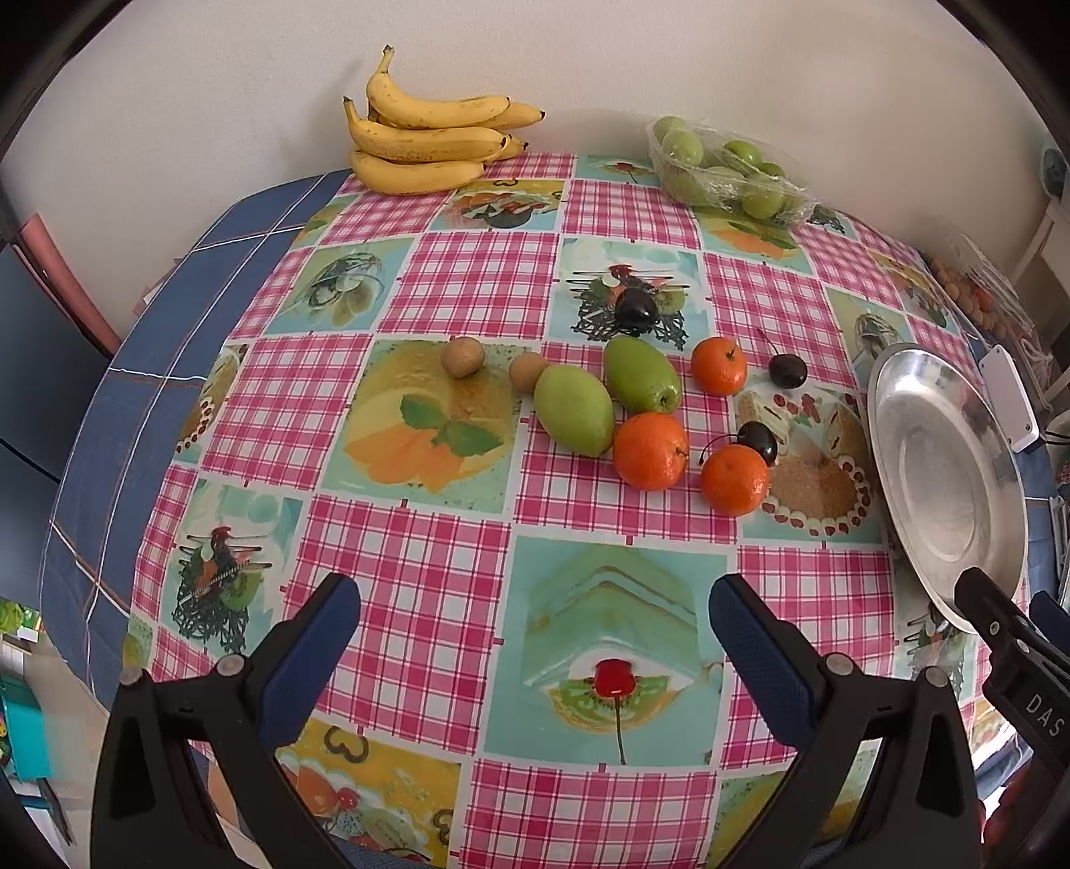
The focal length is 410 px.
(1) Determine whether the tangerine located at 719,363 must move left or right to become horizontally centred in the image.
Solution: Left
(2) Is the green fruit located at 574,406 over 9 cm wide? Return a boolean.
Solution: False
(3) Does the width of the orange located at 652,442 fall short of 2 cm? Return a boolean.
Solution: False
